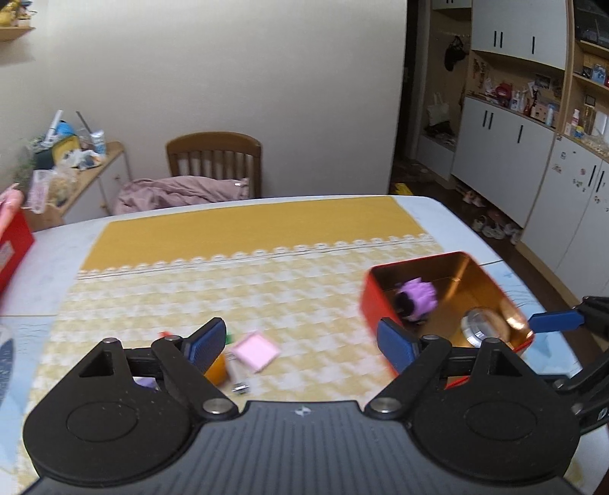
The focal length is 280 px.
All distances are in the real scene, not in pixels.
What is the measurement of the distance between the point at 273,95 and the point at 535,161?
1816mm

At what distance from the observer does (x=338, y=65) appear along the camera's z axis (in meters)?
1.026

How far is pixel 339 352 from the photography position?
0.328 m

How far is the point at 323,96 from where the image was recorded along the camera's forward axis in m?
1.105

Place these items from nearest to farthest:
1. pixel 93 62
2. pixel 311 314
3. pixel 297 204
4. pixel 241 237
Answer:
pixel 311 314
pixel 241 237
pixel 297 204
pixel 93 62

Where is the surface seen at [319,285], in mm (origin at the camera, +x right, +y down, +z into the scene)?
(25, 47, 417)

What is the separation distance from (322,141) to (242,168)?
397 millimetres

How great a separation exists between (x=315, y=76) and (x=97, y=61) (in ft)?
3.115

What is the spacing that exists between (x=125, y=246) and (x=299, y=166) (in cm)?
95.3

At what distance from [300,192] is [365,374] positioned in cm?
115.2

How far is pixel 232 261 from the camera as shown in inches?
17.89

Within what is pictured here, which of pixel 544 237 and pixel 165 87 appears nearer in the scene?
pixel 165 87

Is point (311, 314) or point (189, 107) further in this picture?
point (189, 107)

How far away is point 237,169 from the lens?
1.114 m

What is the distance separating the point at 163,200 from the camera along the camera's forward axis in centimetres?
93.8

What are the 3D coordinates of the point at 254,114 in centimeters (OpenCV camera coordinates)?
(-20.0, -58.8, 109.0)

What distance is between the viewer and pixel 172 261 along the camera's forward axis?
0.451 m

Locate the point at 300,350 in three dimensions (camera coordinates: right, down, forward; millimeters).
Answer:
(-2, 116, 328)

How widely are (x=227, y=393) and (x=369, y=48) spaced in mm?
1329

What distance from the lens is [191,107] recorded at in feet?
3.290

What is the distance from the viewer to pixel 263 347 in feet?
1.069

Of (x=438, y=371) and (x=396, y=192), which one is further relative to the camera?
(x=396, y=192)

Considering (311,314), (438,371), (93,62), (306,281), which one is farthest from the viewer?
(93,62)
